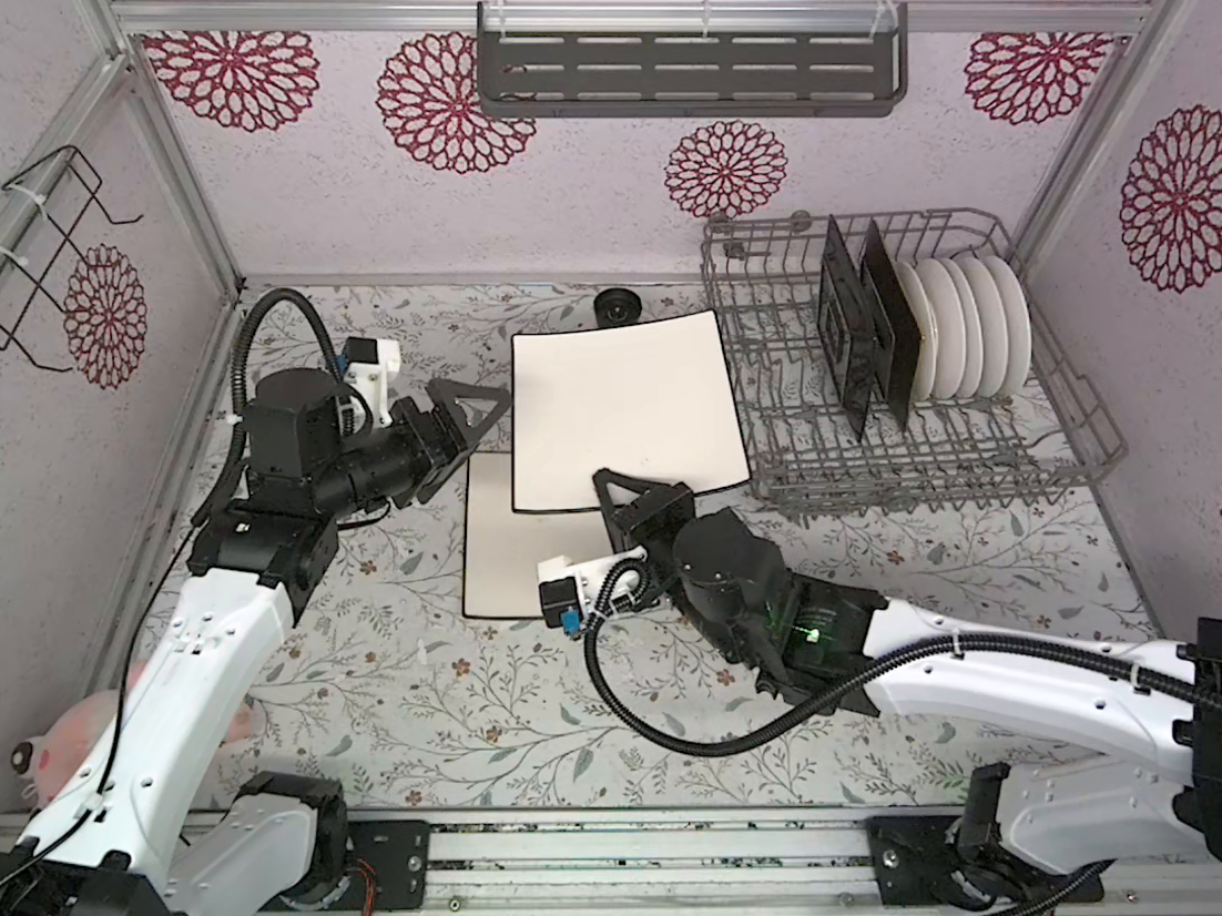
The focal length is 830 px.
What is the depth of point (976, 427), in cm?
106.3
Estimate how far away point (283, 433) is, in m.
0.571
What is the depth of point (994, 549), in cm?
96.3
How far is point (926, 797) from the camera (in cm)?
79.5
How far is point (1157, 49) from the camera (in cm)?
96.4
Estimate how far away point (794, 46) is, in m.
0.963
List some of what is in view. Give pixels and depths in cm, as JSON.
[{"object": "grey wire dish rack", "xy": [902, 363], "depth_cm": 98.1}]
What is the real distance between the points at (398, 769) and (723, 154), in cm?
84.4
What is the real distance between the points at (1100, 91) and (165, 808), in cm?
119.0
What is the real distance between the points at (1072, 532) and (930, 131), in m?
0.536
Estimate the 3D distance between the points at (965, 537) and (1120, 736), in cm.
54.2
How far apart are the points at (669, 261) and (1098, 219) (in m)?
0.580
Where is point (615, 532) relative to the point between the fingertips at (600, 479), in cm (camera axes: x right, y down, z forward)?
1.1, 3.0, -8.8
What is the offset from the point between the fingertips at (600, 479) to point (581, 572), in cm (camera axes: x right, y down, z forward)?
-1.7, 6.0, -9.7
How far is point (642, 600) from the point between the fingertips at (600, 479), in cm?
13.7
